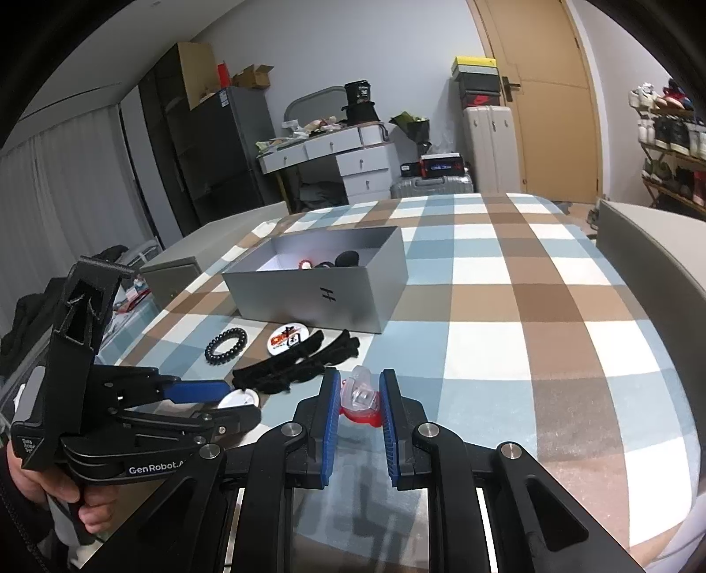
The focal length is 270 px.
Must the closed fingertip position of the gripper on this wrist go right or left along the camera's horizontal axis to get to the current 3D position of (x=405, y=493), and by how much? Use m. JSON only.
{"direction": "right", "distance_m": 0.022}

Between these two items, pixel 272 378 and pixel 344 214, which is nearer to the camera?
pixel 272 378

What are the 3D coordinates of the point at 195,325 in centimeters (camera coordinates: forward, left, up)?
(33.1, 23.3, -2.6)

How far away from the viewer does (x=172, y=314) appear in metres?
0.386

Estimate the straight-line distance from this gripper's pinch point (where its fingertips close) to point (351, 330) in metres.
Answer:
0.119

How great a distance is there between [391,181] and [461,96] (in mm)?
826

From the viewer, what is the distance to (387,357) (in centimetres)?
21.0

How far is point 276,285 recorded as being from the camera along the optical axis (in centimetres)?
24.9

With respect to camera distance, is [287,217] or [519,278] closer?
[519,278]

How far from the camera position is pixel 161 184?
2106 mm

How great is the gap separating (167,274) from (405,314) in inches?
26.11

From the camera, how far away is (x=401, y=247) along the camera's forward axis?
0.893 feet

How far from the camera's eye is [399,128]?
5.582 feet

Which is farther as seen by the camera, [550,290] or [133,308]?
[133,308]

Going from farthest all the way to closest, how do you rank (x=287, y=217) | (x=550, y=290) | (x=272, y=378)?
1. (x=287, y=217)
2. (x=550, y=290)
3. (x=272, y=378)

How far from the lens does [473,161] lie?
55.12 inches

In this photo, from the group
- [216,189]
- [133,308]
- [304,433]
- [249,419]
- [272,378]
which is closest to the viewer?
[304,433]

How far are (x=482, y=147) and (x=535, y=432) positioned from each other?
1640mm

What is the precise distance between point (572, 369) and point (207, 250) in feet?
2.099

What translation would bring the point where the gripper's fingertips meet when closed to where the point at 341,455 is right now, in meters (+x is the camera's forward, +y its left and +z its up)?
(0.018, 0.013, -0.054)

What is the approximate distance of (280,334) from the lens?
0.256m

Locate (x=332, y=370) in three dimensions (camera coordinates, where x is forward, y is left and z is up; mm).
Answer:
(116, 13, -28)

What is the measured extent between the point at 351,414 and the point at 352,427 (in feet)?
0.184

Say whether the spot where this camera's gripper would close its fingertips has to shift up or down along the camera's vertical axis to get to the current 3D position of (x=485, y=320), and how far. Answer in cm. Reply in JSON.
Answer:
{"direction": "up", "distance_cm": 2.4}

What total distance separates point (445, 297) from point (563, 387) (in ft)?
0.474

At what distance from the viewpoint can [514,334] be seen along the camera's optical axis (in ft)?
0.636

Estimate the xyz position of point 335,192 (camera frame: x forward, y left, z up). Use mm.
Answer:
(1971, 200, 879)
